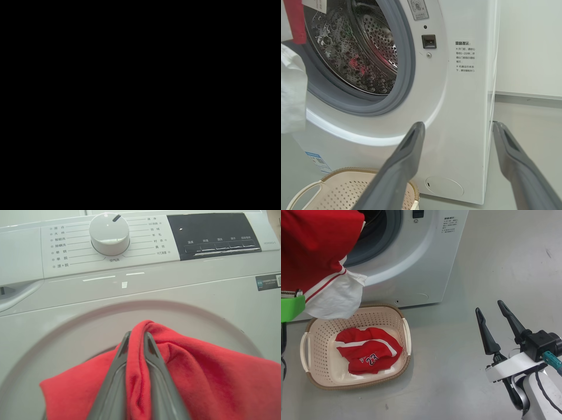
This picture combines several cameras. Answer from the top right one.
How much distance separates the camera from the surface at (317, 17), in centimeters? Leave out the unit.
47.5
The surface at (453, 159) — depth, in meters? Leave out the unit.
0.360
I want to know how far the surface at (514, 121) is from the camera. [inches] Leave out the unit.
28.4
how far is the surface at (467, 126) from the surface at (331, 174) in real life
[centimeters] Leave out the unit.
37.9
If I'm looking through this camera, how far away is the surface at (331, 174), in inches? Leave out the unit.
18.6
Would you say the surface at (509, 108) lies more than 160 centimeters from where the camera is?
No
